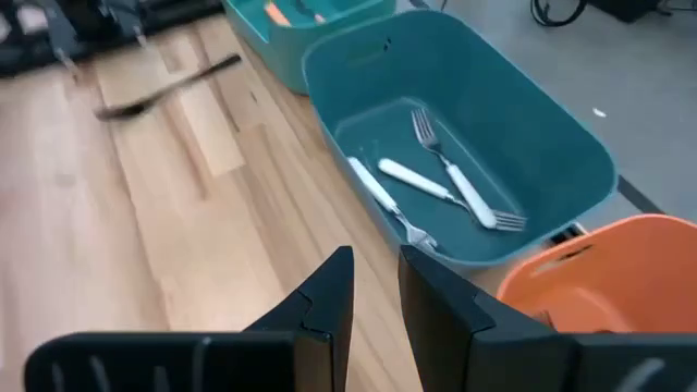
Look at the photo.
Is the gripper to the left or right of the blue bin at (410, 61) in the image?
Left

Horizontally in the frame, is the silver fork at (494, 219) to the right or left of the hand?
Right

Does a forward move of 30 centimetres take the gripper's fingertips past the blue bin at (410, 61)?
No

